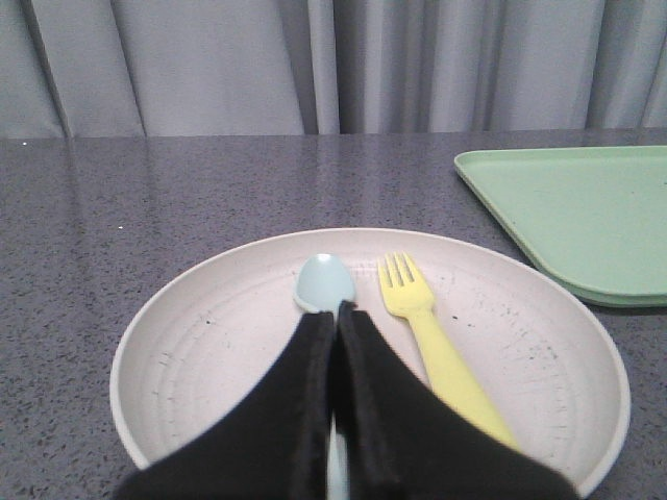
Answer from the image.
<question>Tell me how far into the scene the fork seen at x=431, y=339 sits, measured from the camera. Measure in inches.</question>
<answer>9.4 inches</answer>
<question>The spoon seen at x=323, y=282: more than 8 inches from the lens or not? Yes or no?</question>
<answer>Yes</answer>
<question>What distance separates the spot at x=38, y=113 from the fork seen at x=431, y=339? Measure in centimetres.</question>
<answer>57.6 centimetres</answer>
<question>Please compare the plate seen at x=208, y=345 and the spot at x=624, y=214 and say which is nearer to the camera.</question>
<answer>The plate seen at x=208, y=345</answer>
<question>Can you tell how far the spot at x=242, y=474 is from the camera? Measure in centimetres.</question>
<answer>5.9 centimetres</answer>
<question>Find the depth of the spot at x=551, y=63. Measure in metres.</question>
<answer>0.611 metres</answer>
